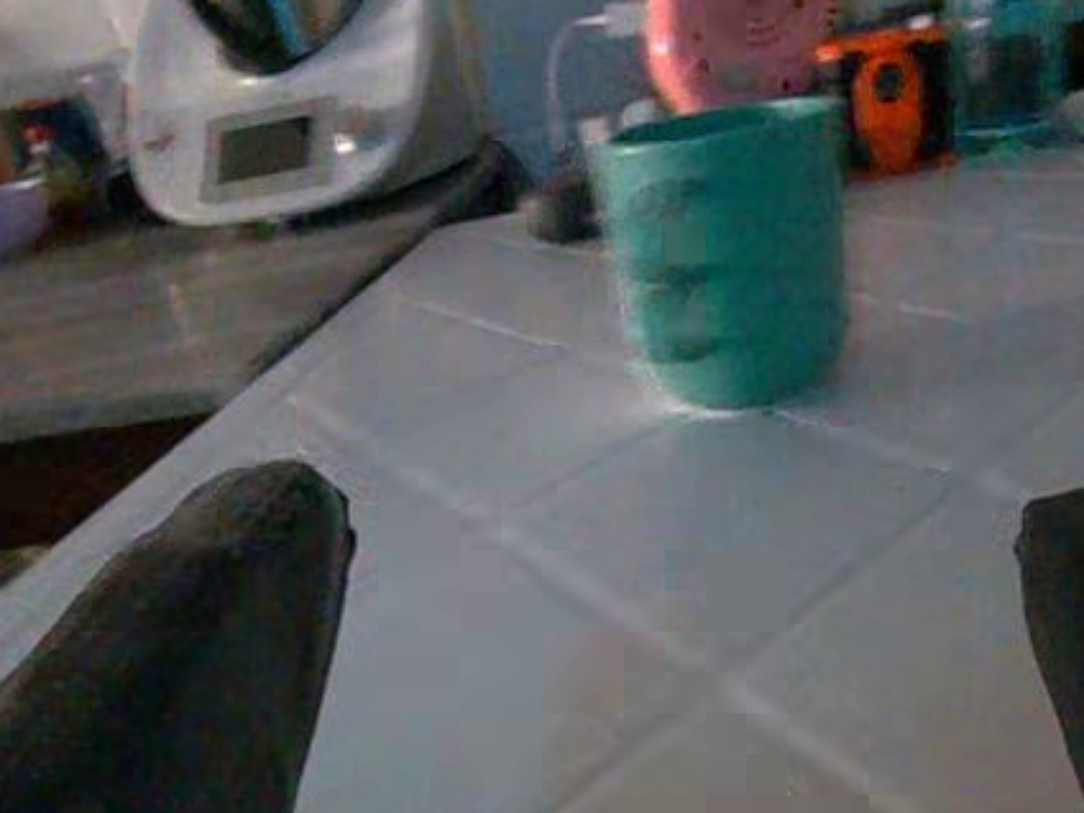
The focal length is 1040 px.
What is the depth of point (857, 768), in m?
0.197
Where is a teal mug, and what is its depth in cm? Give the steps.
Position in the image: (722, 213)
Opposite edges: (619, 276), (842, 242)
Size in the image = √((842 − 619)² + (276 − 242)²) = 226 px
True size ≈ 7.3 cm
Distance from the camera = focal length × true size / size in the image = 1040 × 7.3 / 226 = 33.6 cm
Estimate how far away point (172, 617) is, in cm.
7.1
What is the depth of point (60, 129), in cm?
111.7
